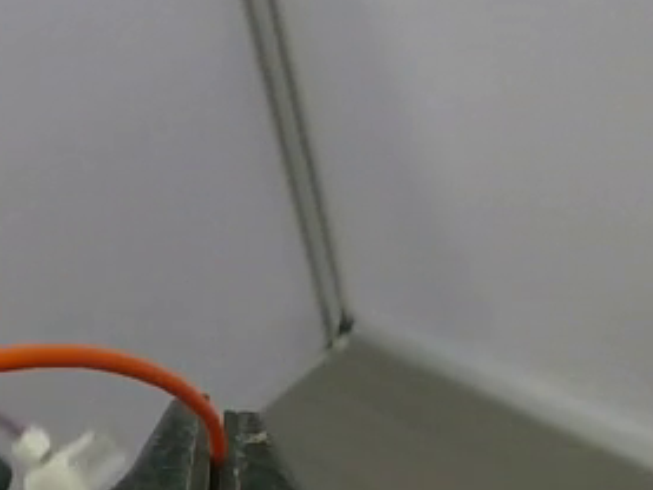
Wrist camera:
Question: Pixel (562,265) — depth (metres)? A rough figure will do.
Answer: It's roughly 0.81 m from the lens.

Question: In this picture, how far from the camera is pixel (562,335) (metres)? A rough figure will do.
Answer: 0.86 m, roughly.

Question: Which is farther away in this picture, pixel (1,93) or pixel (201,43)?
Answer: I'd go with pixel (201,43).

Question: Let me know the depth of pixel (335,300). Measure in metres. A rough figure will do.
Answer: It's 1.08 m away.

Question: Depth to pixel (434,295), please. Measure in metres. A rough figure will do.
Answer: I'd say 0.96 m.

